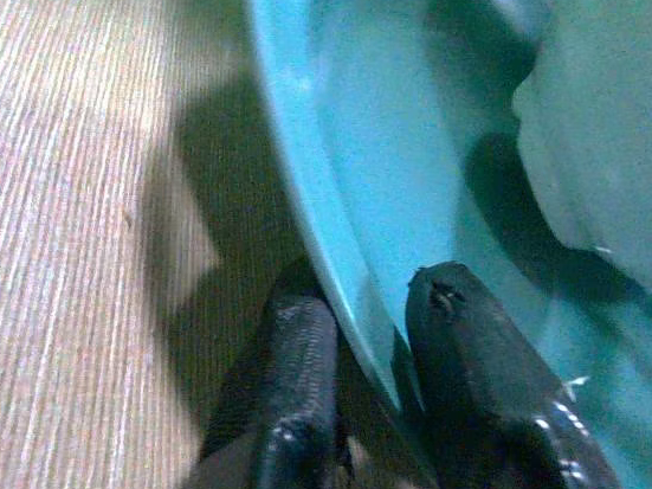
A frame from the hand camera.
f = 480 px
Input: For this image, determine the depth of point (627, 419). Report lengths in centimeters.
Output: 13.6
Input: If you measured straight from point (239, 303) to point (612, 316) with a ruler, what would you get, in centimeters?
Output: 12.4
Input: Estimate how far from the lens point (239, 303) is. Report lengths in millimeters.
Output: 97
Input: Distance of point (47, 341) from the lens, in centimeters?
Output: 7.6
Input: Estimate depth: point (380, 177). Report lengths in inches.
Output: 4.4
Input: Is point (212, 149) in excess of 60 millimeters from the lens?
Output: yes
